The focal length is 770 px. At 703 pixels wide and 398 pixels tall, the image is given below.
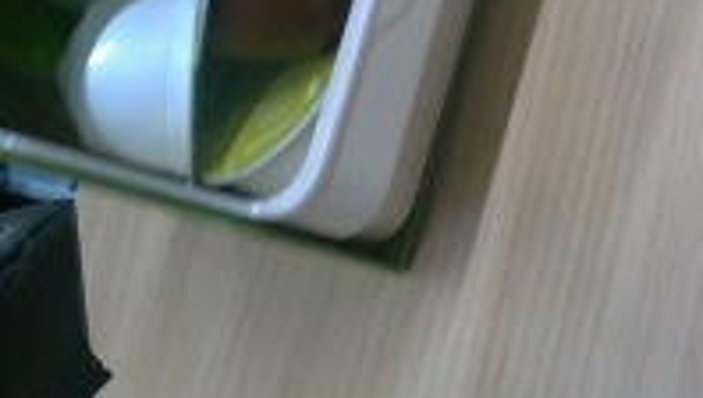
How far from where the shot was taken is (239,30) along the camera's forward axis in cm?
16.9

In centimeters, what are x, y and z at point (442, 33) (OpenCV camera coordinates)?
(2.3, -4.2, 19.5)

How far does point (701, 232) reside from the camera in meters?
0.15

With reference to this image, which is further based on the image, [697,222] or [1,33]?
[1,33]

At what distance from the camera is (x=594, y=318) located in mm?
168

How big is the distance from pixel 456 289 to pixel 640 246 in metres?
0.05

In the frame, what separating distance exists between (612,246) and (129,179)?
105mm

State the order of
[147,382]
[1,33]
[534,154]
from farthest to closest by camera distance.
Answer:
[147,382] > [534,154] > [1,33]

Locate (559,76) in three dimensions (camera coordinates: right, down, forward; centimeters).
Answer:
(5.3, -3.1, 19.7)

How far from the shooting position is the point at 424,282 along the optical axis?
21.6 cm

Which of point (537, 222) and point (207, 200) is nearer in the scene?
point (207, 200)

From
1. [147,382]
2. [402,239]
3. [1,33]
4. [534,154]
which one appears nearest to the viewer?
[1,33]

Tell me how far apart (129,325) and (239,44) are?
247mm

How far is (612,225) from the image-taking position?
172 millimetres

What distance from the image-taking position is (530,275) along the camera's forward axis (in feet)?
0.61

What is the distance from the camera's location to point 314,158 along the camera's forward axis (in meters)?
0.16

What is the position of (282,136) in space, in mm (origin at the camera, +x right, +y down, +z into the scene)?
(-16, -14, 174)

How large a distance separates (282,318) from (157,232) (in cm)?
13.7

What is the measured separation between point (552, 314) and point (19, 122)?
0.13 meters

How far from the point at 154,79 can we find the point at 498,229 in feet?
0.30

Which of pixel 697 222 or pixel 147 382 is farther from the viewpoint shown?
pixel 147 382

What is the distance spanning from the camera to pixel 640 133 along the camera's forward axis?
0.566ft

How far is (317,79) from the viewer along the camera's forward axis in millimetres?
178
